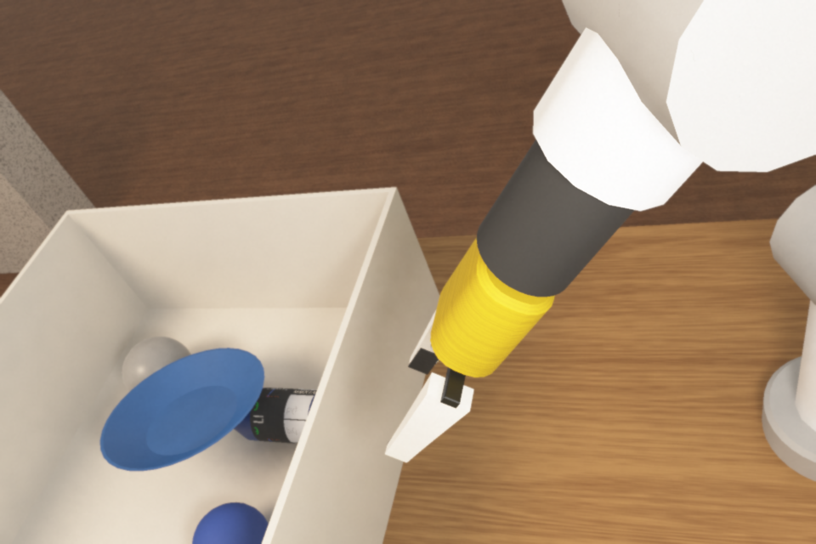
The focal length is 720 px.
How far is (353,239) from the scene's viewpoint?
72.6 centimetres

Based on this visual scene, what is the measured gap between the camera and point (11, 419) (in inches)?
28.86

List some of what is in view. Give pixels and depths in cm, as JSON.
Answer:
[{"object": "plate", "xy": [182, 409], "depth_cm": 70.9}]

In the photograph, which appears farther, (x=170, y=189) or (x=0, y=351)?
(x=170, y=189)

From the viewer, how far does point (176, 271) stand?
84.2 centimetres

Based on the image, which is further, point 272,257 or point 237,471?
point 272,257

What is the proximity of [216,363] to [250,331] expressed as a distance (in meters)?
0.102

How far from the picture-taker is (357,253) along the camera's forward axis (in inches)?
29.19

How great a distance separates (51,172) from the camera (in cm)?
241.4

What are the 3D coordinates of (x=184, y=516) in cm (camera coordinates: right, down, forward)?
(-21.4, 23.3, 69.1)

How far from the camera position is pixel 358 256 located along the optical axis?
74.4cm

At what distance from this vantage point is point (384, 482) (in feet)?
2.049

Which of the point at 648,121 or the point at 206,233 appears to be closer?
the point at 648,121

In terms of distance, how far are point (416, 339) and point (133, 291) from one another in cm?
40.0

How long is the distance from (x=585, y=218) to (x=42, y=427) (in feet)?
2.286

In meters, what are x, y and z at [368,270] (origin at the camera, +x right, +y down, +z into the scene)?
(-0.033, -0.001, 0.603)

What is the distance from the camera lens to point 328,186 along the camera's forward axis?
8.067 ft

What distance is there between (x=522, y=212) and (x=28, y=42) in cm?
489.1
